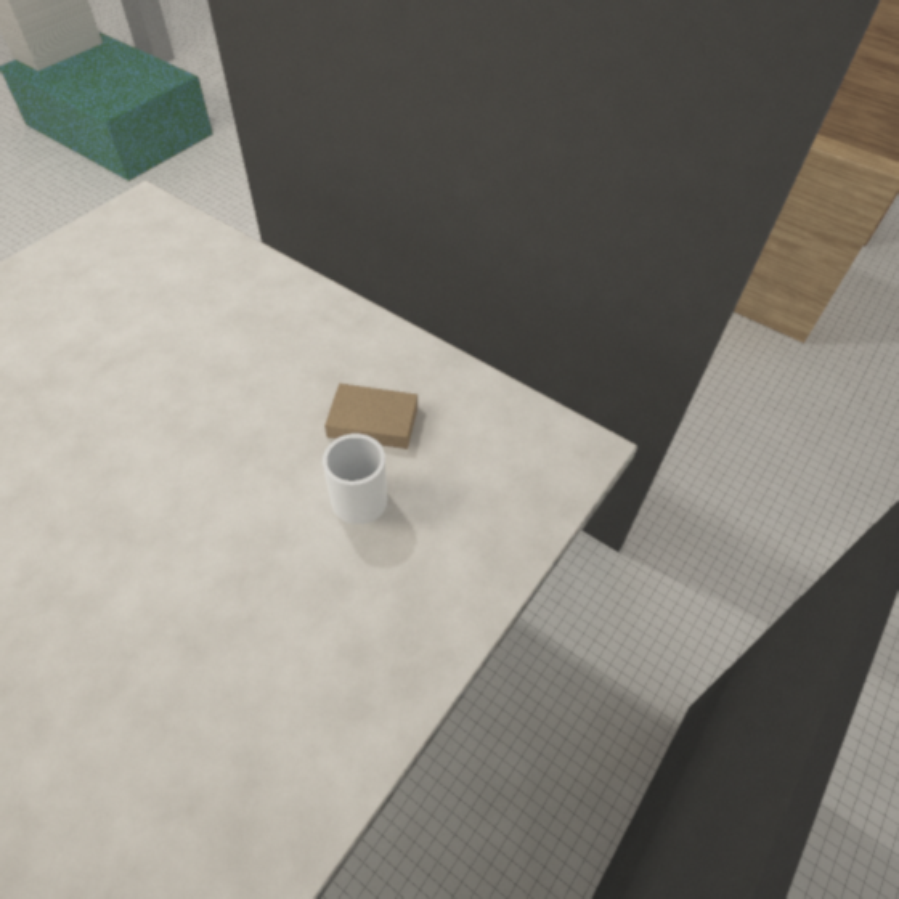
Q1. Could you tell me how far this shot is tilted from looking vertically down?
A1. About 36 degrees

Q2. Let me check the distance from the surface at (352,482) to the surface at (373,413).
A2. About 16.1 cm

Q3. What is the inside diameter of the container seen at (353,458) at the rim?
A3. About 6.2 cm

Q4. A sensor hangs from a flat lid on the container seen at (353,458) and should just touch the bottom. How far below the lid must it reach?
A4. About 8.6 cm

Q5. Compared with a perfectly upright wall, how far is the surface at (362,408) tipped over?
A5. About 90 degrees

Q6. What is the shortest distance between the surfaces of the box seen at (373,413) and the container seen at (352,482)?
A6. About 5.2 cm

